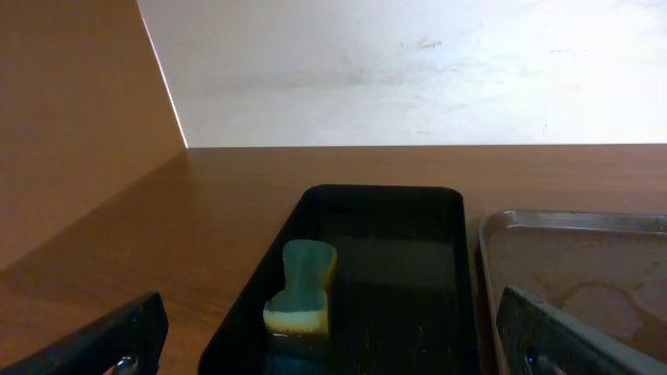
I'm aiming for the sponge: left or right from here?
left
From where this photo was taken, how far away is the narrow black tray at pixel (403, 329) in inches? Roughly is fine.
11
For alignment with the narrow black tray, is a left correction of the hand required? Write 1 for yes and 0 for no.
0
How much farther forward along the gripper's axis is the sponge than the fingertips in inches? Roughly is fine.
5
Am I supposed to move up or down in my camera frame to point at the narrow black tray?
down
